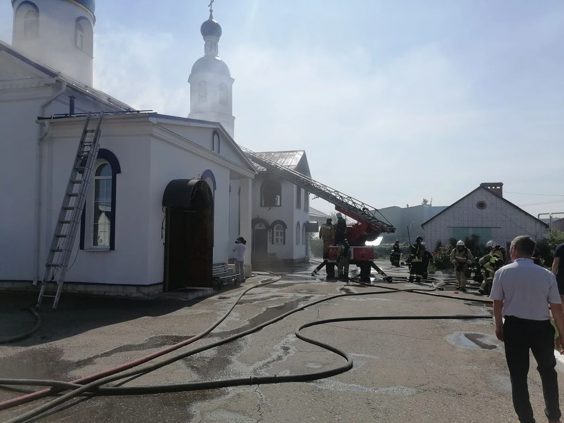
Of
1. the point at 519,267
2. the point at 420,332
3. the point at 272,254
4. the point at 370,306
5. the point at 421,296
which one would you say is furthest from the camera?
the point at 272,254

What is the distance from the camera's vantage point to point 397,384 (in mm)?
5031

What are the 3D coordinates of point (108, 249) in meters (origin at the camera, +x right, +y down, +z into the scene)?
(-4.31, 0.94, 11.01)

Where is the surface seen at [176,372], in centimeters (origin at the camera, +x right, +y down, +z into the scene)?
(-127, 194, 535)

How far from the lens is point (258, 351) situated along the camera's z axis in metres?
6.36

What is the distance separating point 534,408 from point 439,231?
24.3m

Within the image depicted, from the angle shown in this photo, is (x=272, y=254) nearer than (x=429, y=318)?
No

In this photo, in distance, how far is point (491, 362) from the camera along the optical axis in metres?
6.00

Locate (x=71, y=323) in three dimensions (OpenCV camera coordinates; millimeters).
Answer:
(-3785, 2017, 7988)

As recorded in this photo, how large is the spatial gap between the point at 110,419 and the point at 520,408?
11.8 ft

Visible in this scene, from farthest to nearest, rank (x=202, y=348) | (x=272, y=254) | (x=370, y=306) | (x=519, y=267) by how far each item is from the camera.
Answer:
(x=272, y=254) → (x=370, y=306) → (x=202, y=348) → (x=519, y=267)

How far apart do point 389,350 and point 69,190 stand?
7598 mm

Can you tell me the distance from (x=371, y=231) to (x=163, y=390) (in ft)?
49.2

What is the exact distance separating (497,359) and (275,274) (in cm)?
1304

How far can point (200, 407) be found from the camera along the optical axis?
4305 mm

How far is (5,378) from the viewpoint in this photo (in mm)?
4953

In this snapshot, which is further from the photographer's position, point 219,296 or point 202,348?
point 219,296

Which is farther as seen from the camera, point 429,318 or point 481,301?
point 481,301

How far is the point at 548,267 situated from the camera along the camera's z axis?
2252 cm

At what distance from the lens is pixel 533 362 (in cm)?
585

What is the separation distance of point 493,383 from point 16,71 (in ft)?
42.4

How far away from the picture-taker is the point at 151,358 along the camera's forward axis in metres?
5.56

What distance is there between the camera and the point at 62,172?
11.4 metres
